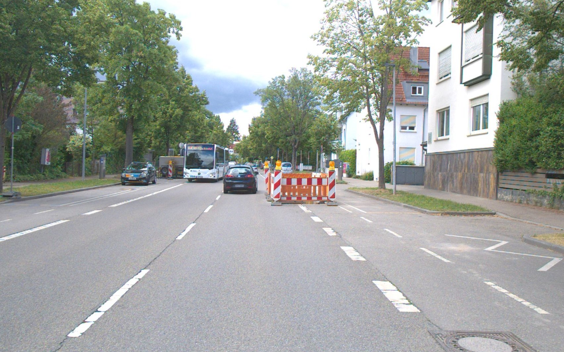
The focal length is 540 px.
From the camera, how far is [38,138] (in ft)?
111

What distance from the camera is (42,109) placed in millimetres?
32589

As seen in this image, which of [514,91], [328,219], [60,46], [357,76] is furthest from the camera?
[357,76]

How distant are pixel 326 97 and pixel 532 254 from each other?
64.7ft

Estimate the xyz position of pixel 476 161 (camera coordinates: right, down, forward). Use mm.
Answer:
(8805, -638, 24225)

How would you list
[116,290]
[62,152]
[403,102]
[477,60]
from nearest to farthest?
1. [116,290]
2. [477,60]
3. [62,152]
4. [403,102]

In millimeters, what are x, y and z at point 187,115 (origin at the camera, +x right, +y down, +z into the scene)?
(-10665, -6502, 60095)

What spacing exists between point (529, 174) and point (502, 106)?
3496mm

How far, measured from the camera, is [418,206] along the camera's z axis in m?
19.3

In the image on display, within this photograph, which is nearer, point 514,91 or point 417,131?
point 514,91

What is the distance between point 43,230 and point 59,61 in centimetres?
1361

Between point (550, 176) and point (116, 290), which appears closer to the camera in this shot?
point (116, 290)

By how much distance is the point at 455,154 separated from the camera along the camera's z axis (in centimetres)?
2684

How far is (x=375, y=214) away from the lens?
16933 mm

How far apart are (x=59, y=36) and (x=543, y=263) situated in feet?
57.7

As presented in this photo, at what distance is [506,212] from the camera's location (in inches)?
681

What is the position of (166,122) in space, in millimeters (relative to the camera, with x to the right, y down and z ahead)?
(-12742, -5629, 58779)

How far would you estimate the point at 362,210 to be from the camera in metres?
18.3

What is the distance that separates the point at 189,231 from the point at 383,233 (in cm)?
447

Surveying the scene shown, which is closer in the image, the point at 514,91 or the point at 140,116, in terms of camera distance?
the point at 514,91

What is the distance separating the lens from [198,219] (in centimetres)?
1509

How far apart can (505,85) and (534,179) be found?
15.0 feet

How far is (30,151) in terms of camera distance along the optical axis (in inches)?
1284
